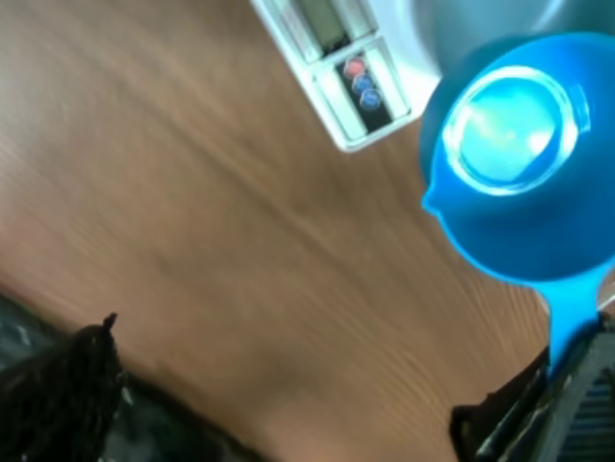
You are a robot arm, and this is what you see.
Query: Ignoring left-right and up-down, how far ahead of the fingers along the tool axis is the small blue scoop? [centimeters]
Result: Approx. 12.6 centimetres
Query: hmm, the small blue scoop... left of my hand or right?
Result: Right
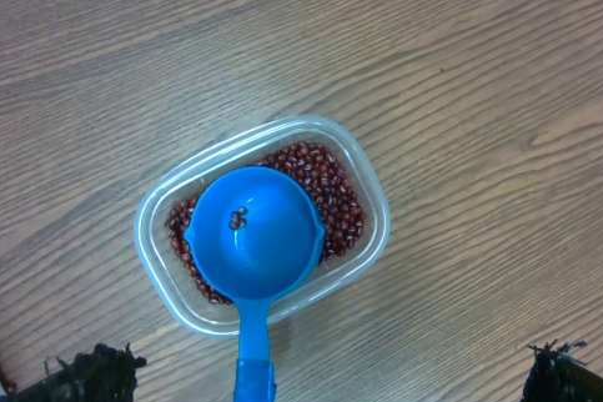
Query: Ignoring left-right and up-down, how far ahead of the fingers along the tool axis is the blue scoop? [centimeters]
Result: Approx. 17.5 centimetres
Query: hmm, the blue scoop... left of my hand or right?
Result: Left
